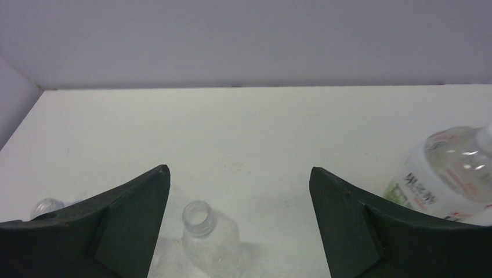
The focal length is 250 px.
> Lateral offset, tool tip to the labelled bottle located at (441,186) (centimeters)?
Estimate: 19.8 cm to the right.
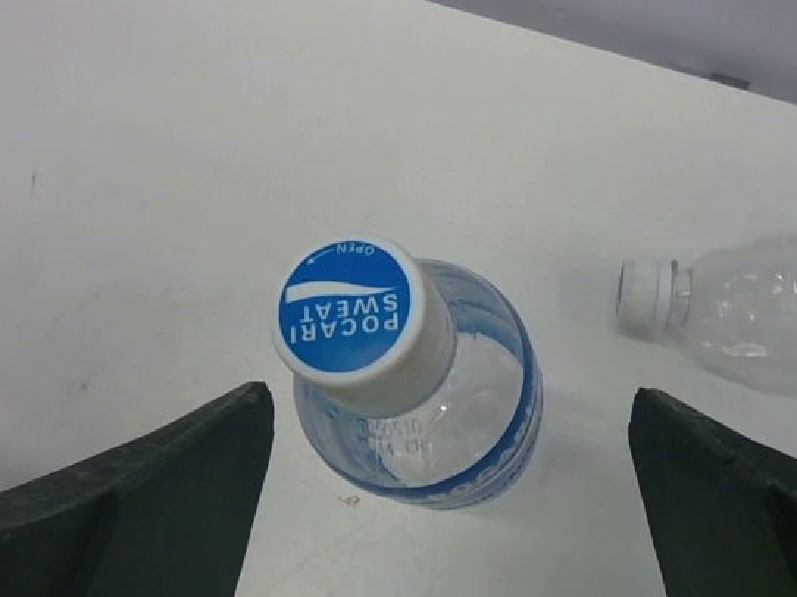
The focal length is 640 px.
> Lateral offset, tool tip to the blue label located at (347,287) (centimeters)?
Estimate: 1.7 cm to the left.
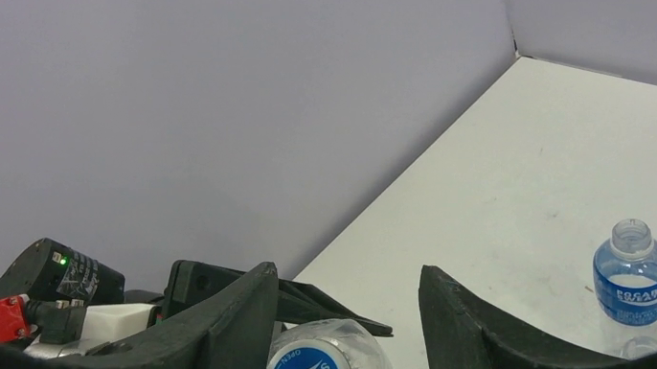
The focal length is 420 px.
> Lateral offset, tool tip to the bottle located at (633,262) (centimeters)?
Estimate: 23.8 cm to the right.
